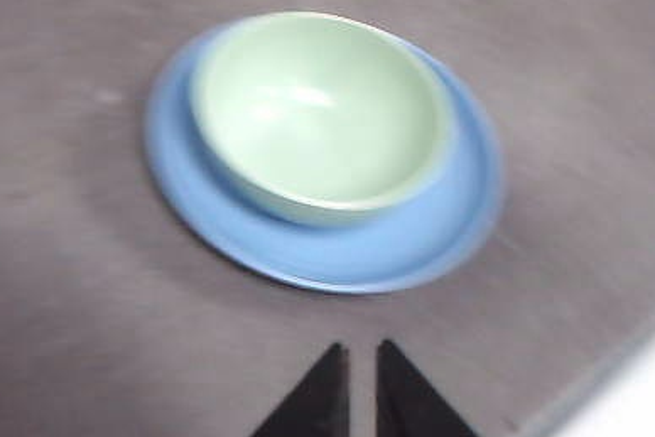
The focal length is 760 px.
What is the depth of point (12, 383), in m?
0.35
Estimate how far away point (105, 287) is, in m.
0.38
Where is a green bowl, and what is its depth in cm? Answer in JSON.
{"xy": [323, 117], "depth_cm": 46.5}
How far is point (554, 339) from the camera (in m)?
0.42
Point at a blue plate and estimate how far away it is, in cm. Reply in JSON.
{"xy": [412, 243], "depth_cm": 42.9}
